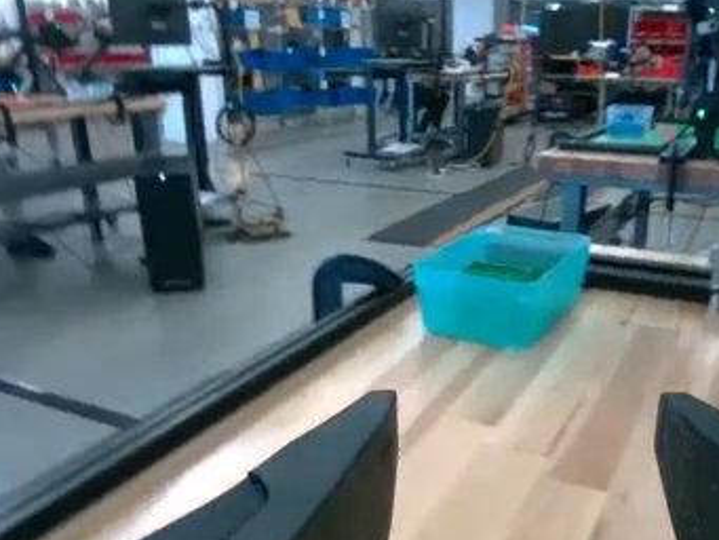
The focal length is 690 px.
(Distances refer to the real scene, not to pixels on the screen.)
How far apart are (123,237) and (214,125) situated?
121.3 cm

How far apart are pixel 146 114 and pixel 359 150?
8.681 ft

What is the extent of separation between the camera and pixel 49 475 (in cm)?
43.4

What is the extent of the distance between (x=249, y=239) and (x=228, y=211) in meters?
0.524

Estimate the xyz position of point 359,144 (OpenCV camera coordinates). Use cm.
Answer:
(2.7, -117.4, 660.1)

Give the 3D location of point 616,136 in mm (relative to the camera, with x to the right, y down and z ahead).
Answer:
(822, -431, 2108)

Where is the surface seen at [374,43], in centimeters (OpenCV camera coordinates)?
(13.5, -173.1, 538.1)

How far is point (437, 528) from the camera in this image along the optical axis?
38.0 cm

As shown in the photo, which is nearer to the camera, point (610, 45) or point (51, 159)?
point (51, 159)

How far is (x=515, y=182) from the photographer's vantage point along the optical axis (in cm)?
550.6

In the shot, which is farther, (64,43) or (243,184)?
(243,184)

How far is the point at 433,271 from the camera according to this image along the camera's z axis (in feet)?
2.054

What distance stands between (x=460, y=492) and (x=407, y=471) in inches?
1.63

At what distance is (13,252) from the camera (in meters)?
4.166

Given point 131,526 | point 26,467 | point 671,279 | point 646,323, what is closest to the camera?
point 131,526

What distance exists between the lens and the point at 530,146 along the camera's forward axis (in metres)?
5.655

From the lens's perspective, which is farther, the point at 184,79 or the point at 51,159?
the point at 184,79

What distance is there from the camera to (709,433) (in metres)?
0.081

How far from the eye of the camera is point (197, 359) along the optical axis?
274.3 cm

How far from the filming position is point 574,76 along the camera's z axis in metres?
5.113

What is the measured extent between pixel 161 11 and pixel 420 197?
2.070 m

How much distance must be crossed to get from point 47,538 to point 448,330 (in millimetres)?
361

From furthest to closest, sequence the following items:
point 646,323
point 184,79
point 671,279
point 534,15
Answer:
point 534,15, point 184,79, point 671,279, point 646,323
